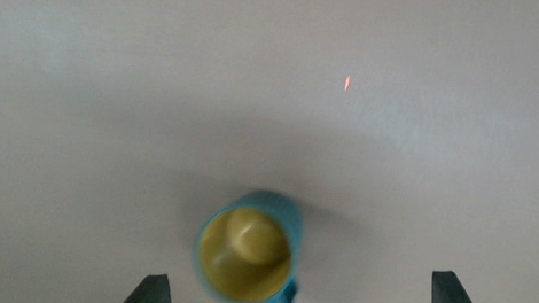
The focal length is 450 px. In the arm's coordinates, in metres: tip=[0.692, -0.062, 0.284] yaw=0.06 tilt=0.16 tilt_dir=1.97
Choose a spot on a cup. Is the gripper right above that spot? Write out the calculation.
Cup: pixel (249, 248)
Where the gripper would land: (332, 188)
Gap right in the image ≈ -0.084 m
Gap up in the image ≈ -0.058 m
Image right, in the arm's axes = (cos(yaw), sin(yaw)) = (cos(0.06), sin(0.06)) = (0.998, 0.060)
Image up, in the arm's axes = (-sin(yaw), cos(yaw)) = (-0.060, 0.998)
Move = gap right × image right + gap up × image up = -0.084 × (0.998, 0.060) + (-0.058) × (-0.060, 0.998) = (-0.080, -0.063) m
New position = tip + move = (0.692, -0.062) + (-0.080, -0.063) = (0.612, -0.125) m
Distance to move = √((-0.080)² + (-0.063)²) = 0.102 m
Lined up (within 0.02 m)? 0.102 ≥ 0.02, so no
